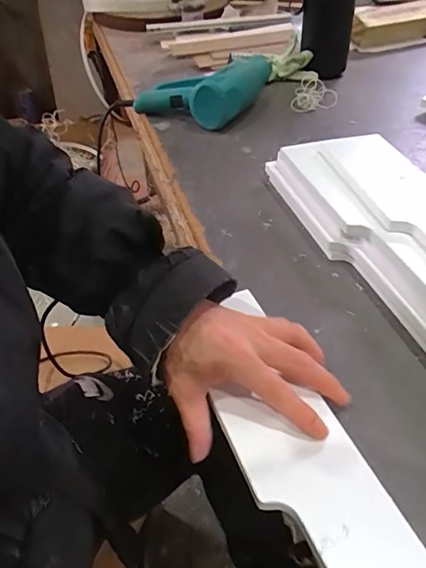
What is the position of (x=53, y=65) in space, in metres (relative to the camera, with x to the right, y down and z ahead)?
(-0.778, -1.064, 2.187)

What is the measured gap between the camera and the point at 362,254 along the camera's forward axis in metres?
0.471

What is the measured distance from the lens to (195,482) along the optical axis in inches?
42.91

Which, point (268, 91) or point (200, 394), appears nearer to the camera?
point (200, 394)

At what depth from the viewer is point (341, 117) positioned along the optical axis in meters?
0.778

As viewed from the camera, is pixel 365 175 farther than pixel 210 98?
No

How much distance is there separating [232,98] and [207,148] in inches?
3.74

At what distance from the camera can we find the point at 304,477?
1.005 feet

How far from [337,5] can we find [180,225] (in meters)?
0.556

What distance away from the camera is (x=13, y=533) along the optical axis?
254 mm

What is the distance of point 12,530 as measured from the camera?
25.4 centimetres

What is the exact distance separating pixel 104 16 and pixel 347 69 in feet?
2.317

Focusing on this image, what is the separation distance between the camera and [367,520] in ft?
0.931

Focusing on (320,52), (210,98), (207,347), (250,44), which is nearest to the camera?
(207,347)

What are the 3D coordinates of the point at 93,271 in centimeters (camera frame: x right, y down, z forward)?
(-9.3, -0.9, 34.8)

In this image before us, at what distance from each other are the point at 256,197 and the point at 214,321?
29.4 cm

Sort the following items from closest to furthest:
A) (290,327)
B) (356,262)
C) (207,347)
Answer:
(207,347) → (290,327) → (356,262)

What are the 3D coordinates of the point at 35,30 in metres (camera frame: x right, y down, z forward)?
(-0.822, -1.178, 2.083)

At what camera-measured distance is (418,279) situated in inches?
15.85

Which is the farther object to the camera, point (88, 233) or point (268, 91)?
point (268, 91)

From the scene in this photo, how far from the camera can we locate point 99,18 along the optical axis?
4.107 ft

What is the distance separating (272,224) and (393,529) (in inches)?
13.98

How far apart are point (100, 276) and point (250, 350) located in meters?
0.128
